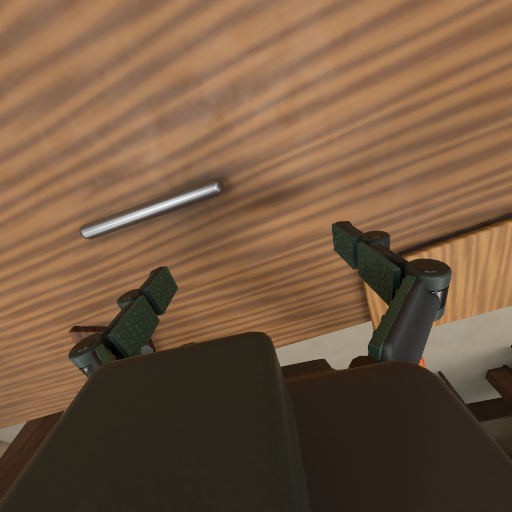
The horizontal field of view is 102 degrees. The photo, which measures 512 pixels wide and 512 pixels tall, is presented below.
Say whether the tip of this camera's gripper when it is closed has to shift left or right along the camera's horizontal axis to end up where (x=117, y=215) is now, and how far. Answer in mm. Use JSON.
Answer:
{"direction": "left", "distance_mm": 182}

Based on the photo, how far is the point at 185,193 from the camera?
261mm

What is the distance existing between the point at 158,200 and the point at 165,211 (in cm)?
1.6

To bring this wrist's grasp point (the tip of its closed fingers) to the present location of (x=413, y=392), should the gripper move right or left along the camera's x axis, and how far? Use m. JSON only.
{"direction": "right", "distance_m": 0.034}

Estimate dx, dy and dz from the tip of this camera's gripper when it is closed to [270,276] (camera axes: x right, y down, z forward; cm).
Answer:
(3.1, 3.5, 19.6)

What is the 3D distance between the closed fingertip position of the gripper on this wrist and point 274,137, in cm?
16.6

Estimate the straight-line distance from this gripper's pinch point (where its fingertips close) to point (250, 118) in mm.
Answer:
173

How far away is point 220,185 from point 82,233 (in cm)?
20.7

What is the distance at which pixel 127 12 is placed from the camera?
18.9cm

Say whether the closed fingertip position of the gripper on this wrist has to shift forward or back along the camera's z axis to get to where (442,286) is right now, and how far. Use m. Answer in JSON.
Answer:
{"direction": "back", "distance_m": 0.087}

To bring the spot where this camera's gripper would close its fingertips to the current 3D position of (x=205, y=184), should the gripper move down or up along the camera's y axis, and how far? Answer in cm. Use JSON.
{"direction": "up", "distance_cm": 9.2}

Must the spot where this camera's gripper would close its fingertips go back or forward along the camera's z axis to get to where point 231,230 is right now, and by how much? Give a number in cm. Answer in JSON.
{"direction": "forward", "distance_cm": 14.3}

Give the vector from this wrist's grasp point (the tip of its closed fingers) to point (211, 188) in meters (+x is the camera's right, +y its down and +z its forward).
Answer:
(-0.051, -0.086, 0.085)

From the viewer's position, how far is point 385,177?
0.279 metres

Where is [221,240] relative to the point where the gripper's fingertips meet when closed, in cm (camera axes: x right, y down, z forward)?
(-5.0, -2.6, 15.2)

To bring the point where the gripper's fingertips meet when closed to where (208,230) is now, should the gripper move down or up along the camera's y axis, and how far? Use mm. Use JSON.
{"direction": "up", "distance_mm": 41}

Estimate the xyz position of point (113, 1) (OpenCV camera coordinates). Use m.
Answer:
(-0.128, -0.229, 0.185)

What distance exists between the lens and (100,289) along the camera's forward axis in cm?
37.3

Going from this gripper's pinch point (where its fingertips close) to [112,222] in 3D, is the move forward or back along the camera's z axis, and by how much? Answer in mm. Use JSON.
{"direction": "forward", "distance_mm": 106}
